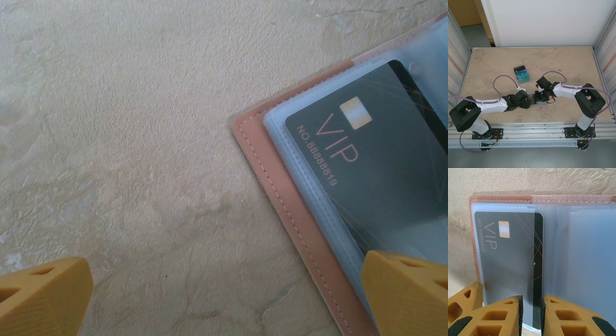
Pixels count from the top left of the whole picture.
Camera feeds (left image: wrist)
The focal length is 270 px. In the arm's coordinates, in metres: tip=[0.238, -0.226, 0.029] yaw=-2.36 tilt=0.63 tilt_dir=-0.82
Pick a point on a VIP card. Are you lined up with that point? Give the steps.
VIP card: at (378, 168)
Spot straight below the gripper: (222, 259)
Gap right in the picture ~ 0.058 m
Gap up in the picture ~ 0.036 m
Picture right, in the arm's axes = (cos(yaw), sin(yaw)) = (cos(-2.36), sin(-2.36)) = (-0.710, -0.704)
Picture up, in the arm's axes = (-sin(yaw), cos(yaw)) = (0.704, -0.710)
Move = gap right * picture right + gap up * picture up = 0.058 * (-0.710, -0.704) + 0.036 * (0.704, -0.710) = (-0.016, -0.066) m
New position = tip + move = (0.238, -0.226) + (-0.016, -0.066) = (0.222, -0.292) m
Distance to move = sqrt((-0.016)**2 + (-0.066)**2) = 0.068 m
Lined up (within 0.02 m)? 0.068 >= 0.02, so no
